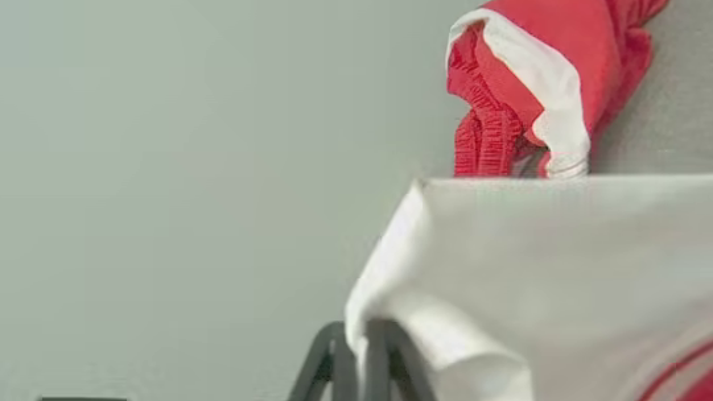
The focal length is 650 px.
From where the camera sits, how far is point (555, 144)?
0.391 m

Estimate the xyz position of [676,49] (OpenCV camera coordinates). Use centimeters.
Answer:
(18.7, -8.7, 39.6)

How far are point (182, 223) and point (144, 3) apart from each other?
21.0cm

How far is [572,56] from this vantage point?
41.6cm

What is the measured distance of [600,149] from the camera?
1.288ft

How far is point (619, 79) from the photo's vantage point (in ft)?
1.334

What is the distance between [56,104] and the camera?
0.605m

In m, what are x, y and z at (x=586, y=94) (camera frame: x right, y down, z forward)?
(0.135, -0.061, 0.395)

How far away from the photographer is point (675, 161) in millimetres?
342

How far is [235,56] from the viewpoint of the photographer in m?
0.653

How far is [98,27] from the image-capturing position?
606 millimetres

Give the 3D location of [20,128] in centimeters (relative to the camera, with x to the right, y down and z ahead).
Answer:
(-30.8, -6.6, 59.9)

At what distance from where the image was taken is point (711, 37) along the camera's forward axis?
37.9cm
